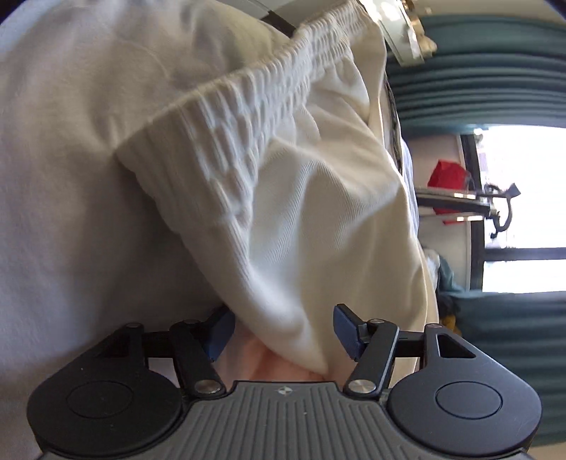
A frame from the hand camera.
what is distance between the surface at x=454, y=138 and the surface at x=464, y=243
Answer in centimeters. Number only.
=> 66.7
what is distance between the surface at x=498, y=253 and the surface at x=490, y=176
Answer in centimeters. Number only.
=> 51.8
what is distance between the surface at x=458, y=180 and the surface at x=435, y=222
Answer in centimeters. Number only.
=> 34.9
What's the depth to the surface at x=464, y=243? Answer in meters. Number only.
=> 1.401
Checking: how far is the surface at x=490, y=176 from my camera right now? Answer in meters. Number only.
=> 1.284
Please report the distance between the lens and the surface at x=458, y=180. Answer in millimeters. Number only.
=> 1180
